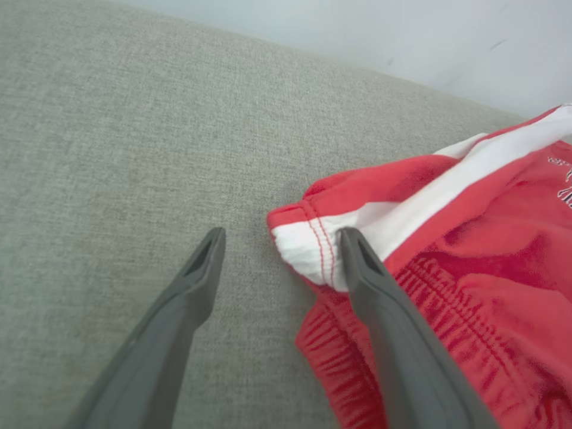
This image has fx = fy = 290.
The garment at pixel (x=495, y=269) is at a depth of 0.124 m.
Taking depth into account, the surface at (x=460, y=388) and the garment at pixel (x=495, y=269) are 0.090 m apart.
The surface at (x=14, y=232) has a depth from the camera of 0.090 m.
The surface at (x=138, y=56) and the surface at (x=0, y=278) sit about 0.118 m from each other.
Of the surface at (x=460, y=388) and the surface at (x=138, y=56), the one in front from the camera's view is the surface at (x=460, y=388).
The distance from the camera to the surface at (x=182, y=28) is 0.167 m.
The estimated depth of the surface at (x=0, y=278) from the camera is 0.084 m.
